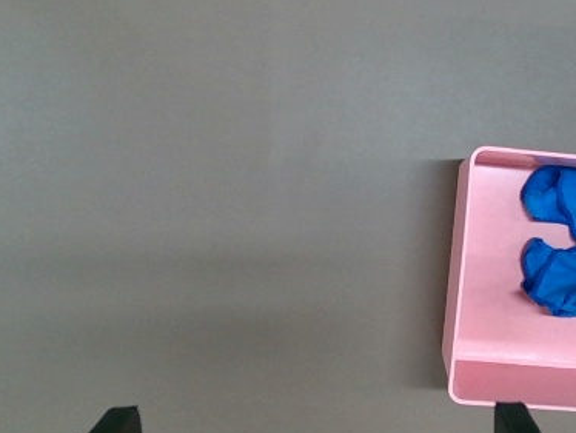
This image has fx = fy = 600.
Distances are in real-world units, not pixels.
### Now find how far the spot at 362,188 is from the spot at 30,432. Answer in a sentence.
The Euclidean distance from the spot at 30,432 to the spot at 362,188 measures 45.7 centimeters.

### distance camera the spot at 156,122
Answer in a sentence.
The distance between the lens and the spot at 156,122 is 65.5 centimeters.

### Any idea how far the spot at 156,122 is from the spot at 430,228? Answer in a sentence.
The spot at 430,228 lies at a distance from the spot at 156,122 of about 31.6 centimeters.

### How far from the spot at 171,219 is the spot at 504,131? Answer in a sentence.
Taking depth into account, the spot at 504,131 and the spot at 171,219 are 37.1 centimeters apart.

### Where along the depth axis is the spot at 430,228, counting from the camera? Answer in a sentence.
Along the camera's viewing axis, the spot at 430,228 is 63.5 centimeters out.

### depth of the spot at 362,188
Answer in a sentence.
From the look of it, the spot at 362,188 is 63.8 centimeters from the camera.

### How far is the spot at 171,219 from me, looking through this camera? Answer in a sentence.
In this image, the depth of the spot at 171,219 is roughly 66.3 centimeters.

